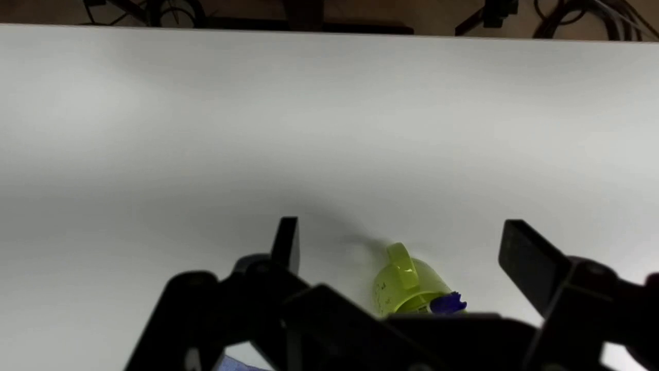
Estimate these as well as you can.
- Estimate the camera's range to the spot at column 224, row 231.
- 45.2 centimetres.
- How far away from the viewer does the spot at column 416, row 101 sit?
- 43.5 centimetres.
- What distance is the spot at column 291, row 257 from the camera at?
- 13.0 centimetres.
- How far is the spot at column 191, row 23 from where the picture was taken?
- 107.1 centimetres.
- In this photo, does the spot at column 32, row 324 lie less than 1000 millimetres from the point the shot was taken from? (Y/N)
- Y.
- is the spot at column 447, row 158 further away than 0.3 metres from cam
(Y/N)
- Y.
